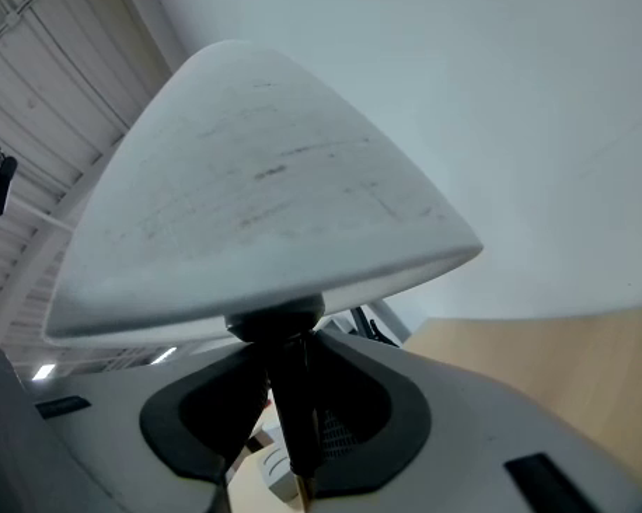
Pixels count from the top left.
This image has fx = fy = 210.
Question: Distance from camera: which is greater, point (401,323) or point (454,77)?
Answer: point (401,323)

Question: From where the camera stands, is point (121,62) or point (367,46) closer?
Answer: point (367,46)

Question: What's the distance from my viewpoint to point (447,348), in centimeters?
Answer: 60.1 centimeters

